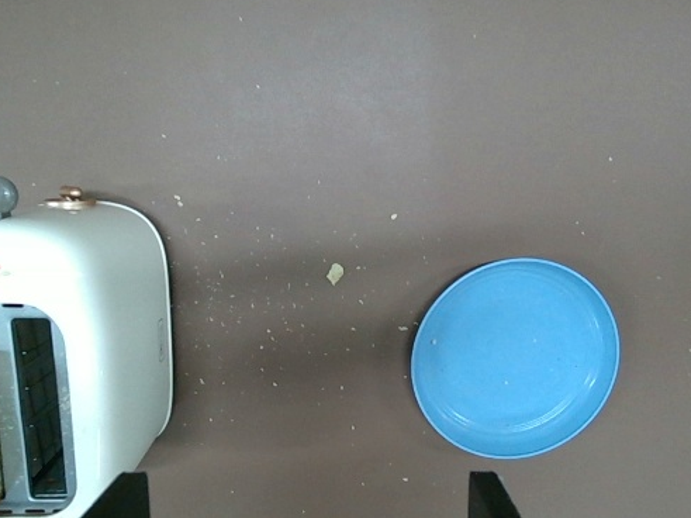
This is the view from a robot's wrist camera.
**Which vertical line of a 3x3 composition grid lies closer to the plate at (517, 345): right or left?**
Right

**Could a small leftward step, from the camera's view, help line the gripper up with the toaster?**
Yes

